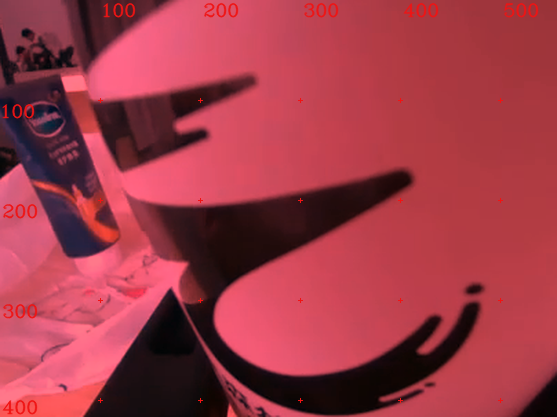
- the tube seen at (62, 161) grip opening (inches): 2.3
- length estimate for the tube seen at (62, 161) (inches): 7.6
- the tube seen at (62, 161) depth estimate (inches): 16.6
